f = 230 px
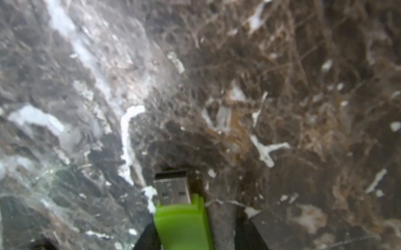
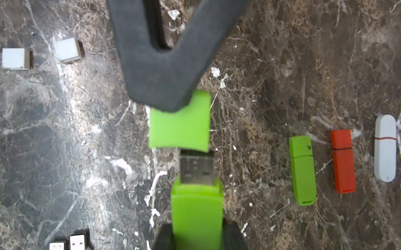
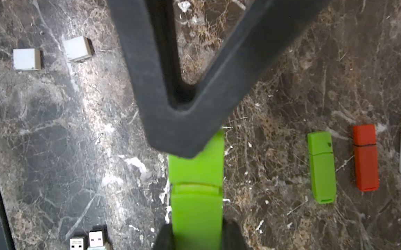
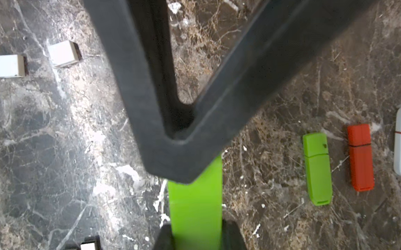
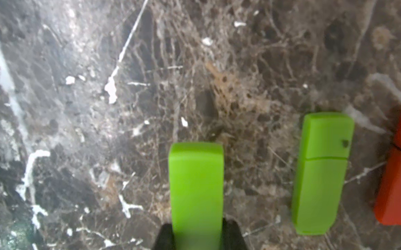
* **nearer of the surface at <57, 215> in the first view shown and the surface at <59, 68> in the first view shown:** surface at <59, 68> in the first view shown
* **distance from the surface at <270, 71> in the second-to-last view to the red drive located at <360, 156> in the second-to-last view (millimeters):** 209
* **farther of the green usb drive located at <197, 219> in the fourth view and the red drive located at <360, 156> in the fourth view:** red drive
